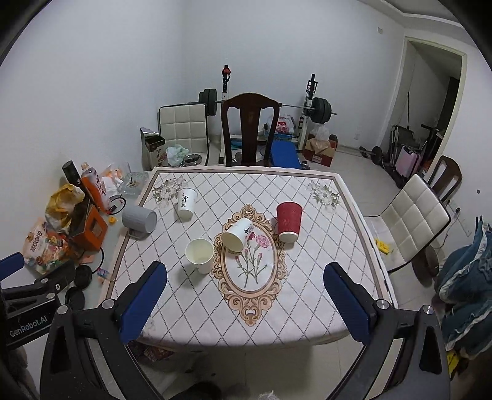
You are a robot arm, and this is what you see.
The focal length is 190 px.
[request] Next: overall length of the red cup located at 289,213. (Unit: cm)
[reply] About 12.5 cm.
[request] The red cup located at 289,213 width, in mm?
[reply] About 70 mm.
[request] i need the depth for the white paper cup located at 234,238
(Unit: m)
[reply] About 0.507 m.
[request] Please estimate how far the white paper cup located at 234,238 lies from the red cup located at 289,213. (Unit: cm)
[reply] About 18.4 cm.
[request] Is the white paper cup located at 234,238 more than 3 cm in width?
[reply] Yes.
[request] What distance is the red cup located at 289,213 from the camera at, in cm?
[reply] About 56.3 cm.
